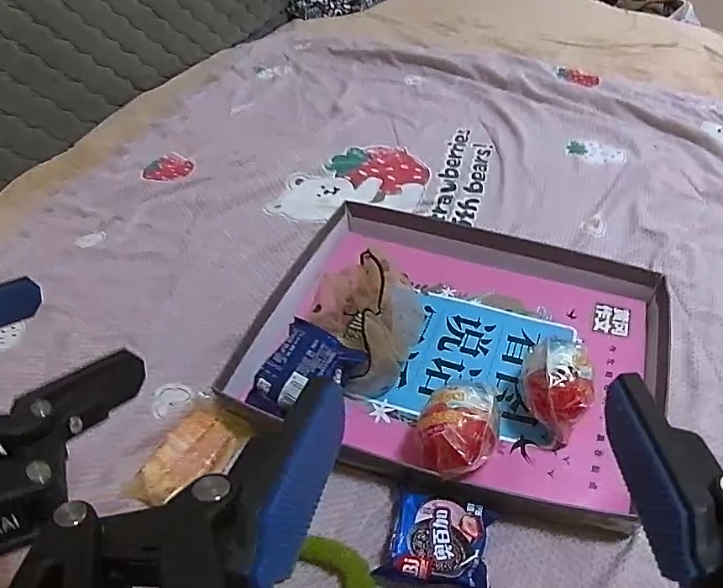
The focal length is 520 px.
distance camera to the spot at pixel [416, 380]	37.2 centimeters
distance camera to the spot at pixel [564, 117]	63.6 centimeters
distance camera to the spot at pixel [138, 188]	57.7 centimeters
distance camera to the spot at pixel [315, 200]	53.7 centimeters
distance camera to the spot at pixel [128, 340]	42.0 centimeters
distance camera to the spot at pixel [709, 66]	85.7 centimeters
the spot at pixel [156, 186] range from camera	57.6 centimeters
